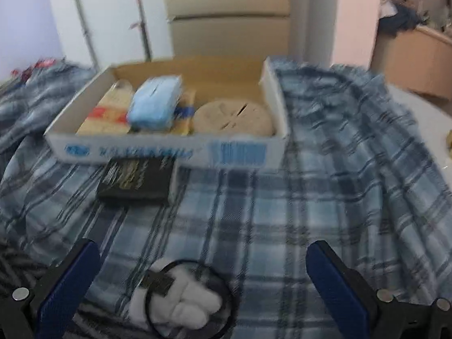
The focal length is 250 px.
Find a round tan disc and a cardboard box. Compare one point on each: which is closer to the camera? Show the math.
Round tan disc: at (225, 115), depth: about 24.3 cm
Cardboard box: at (213, 77), depth: about 34.8 cm
Depths: 24.3 < 34.8
Answer: round tan disc
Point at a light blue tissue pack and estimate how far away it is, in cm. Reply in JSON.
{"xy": [155, 101], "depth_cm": 23.5}
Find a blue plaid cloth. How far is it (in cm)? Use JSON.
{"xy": [359, 183], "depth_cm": 19.8}
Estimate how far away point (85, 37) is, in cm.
142.6
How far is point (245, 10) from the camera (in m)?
0.869
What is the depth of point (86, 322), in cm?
11.5
